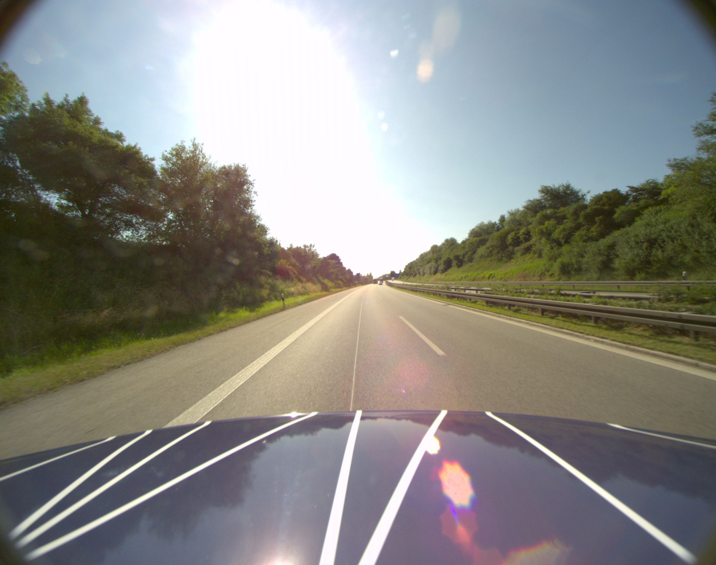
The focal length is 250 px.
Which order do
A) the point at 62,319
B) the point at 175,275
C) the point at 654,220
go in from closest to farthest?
the point at 62,319 → the point at 175,275 → the point at 654,220

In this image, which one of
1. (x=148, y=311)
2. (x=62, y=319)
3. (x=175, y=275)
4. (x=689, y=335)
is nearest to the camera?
(x=689, y=335)

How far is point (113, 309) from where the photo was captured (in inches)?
384

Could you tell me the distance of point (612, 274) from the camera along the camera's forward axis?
23654 mm

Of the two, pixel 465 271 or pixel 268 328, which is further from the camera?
pixel 465 271

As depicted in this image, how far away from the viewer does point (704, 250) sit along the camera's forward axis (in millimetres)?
17448

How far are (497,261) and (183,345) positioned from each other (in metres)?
59.3

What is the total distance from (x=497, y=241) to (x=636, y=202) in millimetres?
25886

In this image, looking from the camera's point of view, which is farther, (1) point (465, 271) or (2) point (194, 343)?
(1) point (465, 271)

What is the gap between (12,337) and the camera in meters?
6.36

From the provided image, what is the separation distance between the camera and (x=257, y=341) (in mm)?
7497

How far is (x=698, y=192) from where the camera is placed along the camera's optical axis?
718 inches

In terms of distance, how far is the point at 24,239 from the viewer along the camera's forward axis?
9.83 metres

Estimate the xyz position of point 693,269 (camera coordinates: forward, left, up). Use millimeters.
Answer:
(18055, -23977, 1141)

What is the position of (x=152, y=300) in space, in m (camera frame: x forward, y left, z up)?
(11.29, 9.28, -0.69)

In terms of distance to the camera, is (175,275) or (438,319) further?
(175,275)

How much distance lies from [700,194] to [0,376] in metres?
33.8

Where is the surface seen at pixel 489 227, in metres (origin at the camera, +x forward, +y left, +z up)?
(79.98, -41.32, 18.47)

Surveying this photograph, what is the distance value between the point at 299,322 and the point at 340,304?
27.6ft

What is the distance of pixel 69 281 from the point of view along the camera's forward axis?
9602 mm

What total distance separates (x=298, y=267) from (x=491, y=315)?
36623 mm

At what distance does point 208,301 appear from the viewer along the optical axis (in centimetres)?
1477

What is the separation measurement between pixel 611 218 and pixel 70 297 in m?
46.9
